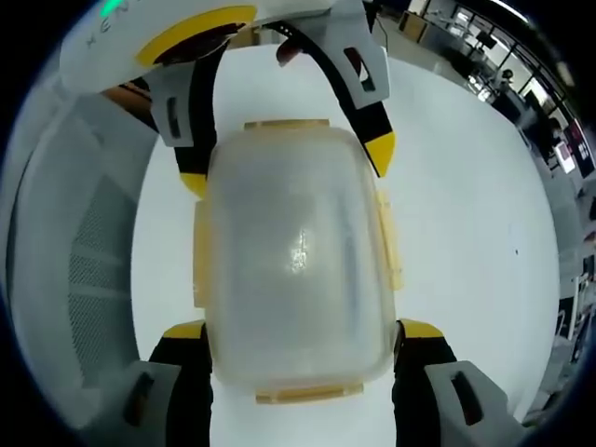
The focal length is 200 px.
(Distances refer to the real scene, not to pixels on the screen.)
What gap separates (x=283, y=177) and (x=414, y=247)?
0.150 m

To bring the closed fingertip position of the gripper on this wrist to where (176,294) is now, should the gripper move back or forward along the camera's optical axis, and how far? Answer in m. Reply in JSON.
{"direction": "forward", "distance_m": 0.028}

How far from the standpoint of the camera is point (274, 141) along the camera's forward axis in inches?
5.43

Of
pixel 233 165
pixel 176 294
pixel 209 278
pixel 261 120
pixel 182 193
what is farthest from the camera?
pixel 261 120

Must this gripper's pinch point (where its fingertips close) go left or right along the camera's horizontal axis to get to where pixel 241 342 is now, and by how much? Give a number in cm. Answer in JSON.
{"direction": "left", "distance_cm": 4.7}

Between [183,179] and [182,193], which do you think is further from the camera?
[182,193]

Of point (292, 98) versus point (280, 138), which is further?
point (292, 98)

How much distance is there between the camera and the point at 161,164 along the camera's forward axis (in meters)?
0.192

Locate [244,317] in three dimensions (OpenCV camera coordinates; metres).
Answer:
(-0.034, 0.053, 0.108)

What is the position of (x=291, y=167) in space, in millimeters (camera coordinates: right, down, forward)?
(-6, -44, 135)

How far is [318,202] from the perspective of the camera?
13.0cm

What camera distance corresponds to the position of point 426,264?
176 millimetres

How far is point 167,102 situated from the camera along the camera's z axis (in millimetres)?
66

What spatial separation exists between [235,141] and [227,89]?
0.184m

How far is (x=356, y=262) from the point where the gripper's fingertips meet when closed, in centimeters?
4.3

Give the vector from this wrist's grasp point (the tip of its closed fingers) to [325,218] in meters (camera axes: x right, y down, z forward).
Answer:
(0.005, -0.062, 0.001)

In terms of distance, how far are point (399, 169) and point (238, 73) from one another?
299 mm

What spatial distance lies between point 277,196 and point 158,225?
14.3 centimetres

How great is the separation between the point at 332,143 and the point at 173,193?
171 mm

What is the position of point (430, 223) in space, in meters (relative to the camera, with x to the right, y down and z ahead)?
(0.148, -0.006, 0.189)

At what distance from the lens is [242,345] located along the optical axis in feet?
0.334

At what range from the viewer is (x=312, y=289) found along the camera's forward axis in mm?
118

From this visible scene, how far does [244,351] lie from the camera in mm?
101

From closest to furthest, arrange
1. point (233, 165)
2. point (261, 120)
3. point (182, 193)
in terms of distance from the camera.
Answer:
1. point (233, 165)
2. point (182, 193)
3. point (261, 120)

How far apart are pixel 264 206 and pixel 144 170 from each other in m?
0.216

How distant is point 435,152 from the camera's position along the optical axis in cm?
22.1
